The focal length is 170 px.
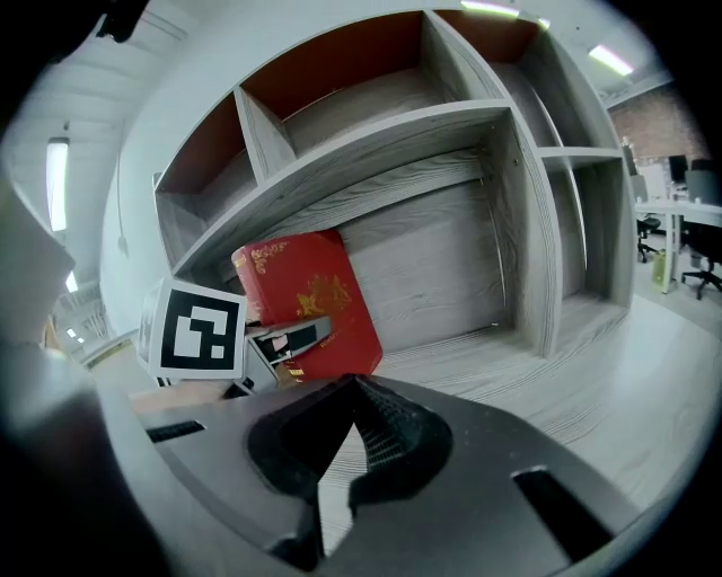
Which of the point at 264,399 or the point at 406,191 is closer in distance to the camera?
the point at 264,399

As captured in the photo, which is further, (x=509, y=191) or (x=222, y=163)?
(x=222, y=163)

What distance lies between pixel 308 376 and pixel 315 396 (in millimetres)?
145

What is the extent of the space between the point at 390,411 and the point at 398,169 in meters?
0.297

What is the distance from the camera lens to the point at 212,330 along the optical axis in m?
0.097

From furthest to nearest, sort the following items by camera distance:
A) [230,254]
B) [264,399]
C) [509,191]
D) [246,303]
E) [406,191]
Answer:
1. [230,254]
2. [406,191]
3. [509,191]
4. [246,303]
5. [264,399]

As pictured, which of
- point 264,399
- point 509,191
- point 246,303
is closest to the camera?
point 264,399

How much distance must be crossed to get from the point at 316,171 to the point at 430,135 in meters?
0.144

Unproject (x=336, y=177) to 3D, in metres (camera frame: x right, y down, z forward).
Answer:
(-0.033, -0.150, 0.206)

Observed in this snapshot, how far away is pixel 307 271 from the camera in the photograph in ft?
0.748

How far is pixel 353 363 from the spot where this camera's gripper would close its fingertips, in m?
0.176

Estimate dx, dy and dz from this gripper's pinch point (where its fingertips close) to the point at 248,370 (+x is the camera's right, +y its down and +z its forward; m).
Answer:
(-0.085, 0.014, 0.010)

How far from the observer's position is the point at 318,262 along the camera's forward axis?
0.247 metres

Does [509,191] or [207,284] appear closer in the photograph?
[509,191]

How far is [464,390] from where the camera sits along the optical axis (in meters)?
0.195

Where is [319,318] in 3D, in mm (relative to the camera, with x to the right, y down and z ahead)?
(-50, 37, 201)

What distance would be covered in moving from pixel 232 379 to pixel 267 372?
3.2 cm

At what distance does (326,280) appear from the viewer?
10.02 inches

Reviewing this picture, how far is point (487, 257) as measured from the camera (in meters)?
0.262

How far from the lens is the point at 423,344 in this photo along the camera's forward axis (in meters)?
0.331

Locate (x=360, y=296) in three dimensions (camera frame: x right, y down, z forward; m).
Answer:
(-0.002, 0.017, 0.315)

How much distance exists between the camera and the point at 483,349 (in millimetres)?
247

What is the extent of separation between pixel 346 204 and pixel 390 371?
11.92 inches

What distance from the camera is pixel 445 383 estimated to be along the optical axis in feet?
0.722

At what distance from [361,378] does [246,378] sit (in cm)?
9.6

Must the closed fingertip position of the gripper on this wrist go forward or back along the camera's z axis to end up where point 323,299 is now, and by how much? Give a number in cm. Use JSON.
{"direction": "forward", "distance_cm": 13.6}

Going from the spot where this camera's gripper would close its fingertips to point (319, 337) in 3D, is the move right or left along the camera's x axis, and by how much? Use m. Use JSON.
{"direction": "left", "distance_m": 0.043}
